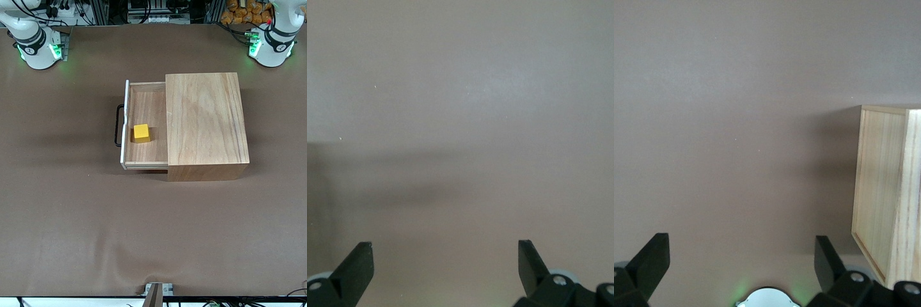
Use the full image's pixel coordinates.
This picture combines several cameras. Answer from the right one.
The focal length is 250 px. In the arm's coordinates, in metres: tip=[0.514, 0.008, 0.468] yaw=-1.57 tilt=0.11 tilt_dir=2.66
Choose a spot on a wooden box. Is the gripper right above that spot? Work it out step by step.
Wooden box: at (906, 199)
Where the gripper would land: (763, 145)
Error right in the image ≈ 0.252 m
Error up in the image ≈ -0.065 m
Image right, in the arm's axes = (cos(yaw), sin(yaw)) = (cos(-1.57), sin(-1.57)) = (0.001, -1.000)
Image up, in the arm's axes = (-sin(yaw), cos(yaw)) = (1.000, 0.001)
Move = error right · image right + error up · image up = 0.252 · (0.001, -1.000) + (-0.065) · (1.000, 0.001) = (-0.065, -0.252) m
Target = tip + move = (0.514, 0.008) + (-0.065, -0.252) = (0.449, -0.244) m
Length of the move = √((-0.065)² + (-0.252)²) = 0.260 m
Lined up (within 0.02 m)? 0.260 ≥ 0.02, so no
